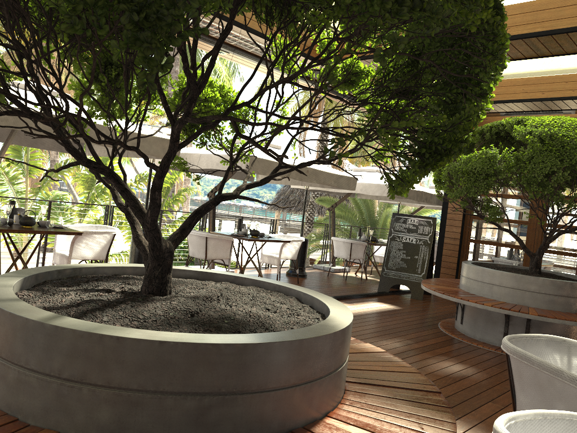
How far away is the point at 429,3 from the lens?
123 cm

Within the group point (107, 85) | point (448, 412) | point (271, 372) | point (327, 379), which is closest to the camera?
point (271, 372)

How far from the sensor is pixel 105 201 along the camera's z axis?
11694 mm

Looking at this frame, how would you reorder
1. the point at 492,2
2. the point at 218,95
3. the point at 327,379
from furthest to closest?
1. the point at 218,95
2. the point at 327,379
3. the point at 492,2

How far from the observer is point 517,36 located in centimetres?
431

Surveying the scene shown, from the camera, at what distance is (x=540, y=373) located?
7.32ft

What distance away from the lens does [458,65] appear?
197 cm

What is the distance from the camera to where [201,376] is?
159 cm

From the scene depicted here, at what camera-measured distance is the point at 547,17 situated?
13.7 ft

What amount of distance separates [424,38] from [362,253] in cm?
815

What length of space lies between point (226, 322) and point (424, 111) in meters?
1.32

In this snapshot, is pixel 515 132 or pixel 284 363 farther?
pixel 515 132

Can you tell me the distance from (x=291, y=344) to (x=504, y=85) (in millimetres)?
5964

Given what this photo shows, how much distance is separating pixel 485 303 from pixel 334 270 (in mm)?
5359

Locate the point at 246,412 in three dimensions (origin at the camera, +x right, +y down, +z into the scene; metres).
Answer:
(-0.14, 0.68, 1.65)

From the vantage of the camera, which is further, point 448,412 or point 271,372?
point 448,412

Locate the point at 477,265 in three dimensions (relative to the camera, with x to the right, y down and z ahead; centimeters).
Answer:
(229, 71, 605)

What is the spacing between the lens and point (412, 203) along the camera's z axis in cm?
1217

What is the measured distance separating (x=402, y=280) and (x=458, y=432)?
535 cm

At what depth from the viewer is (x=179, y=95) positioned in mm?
3466

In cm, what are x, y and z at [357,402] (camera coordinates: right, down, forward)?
(29, 82, 210)

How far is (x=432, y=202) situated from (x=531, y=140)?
490cm
